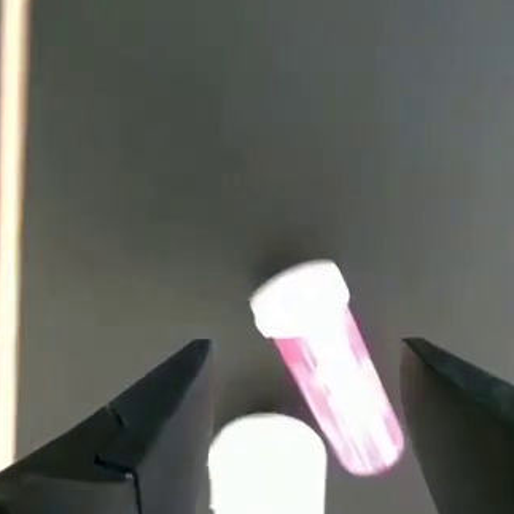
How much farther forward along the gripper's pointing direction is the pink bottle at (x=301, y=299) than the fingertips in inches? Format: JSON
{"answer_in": 1.3}
